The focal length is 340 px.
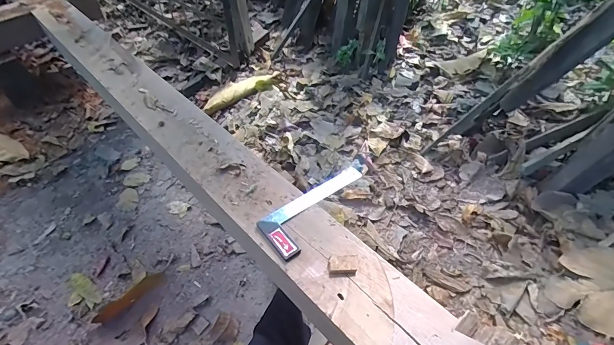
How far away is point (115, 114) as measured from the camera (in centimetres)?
155.9

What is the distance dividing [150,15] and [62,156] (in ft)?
3.490

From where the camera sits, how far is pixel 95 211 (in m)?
1.322

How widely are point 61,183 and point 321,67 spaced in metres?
1.311

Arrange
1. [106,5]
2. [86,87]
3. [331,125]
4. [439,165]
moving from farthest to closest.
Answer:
[106,5] > [86,87] > [331,125] > [439,165]

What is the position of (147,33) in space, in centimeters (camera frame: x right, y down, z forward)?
(-94.2, -82.1, 201.5)

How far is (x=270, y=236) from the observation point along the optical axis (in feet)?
2.482

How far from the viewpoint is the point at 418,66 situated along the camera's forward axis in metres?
1.737

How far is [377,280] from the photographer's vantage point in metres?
0.692

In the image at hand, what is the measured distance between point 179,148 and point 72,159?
34.41 inches

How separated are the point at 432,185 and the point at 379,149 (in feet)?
0.828

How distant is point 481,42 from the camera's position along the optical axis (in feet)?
5.889

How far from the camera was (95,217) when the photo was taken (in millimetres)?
1309

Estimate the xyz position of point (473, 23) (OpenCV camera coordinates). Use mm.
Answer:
(941, -847, 1937)

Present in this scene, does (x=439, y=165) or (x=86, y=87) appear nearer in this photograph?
(x=439, y=165)

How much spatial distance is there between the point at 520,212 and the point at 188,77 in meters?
1.585

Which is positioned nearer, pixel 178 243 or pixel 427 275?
pixel 427 275

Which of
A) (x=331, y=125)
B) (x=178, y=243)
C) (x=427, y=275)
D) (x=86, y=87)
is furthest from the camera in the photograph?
(x=86, y=87)

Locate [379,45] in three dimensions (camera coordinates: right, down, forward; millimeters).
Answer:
(345, -600, 1619)

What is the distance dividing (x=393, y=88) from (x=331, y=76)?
0.310 meters

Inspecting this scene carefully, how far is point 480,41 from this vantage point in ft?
5.961

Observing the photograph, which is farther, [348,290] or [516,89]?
[516,89]

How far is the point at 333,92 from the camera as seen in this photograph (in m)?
1.644
